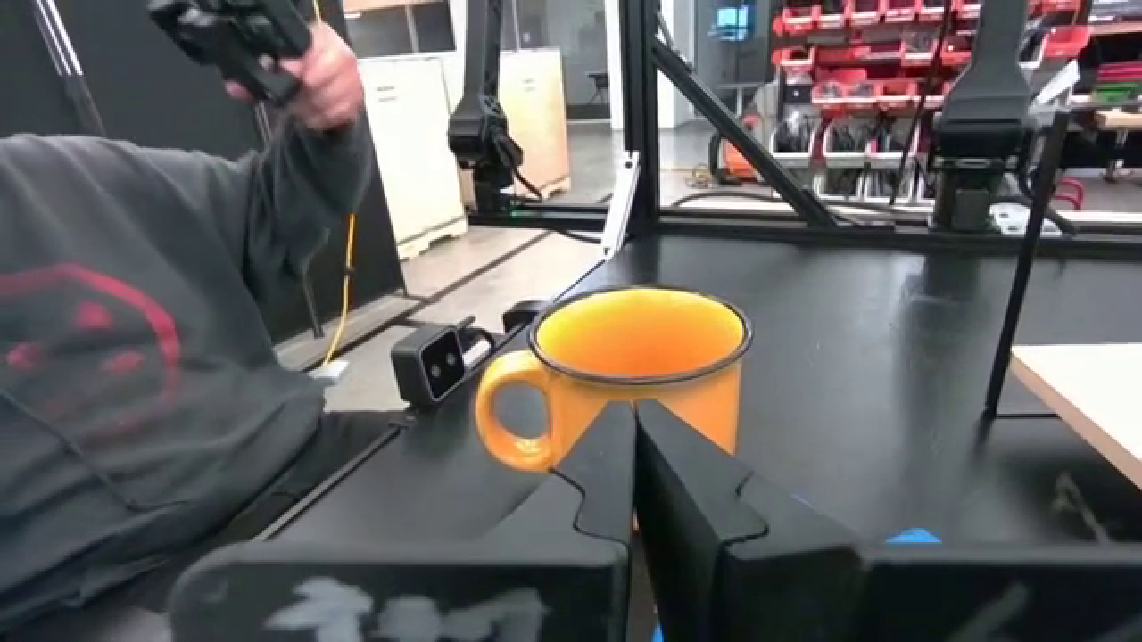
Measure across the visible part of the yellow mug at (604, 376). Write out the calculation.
True size ≈ 12.2 cm
Edges: (479, 390), (738, 363)
Apparent size = √((738 − 479)² + (390 − 363)²) = 260 px
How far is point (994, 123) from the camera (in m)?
0.554
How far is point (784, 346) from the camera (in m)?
0.451
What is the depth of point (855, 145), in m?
2.083
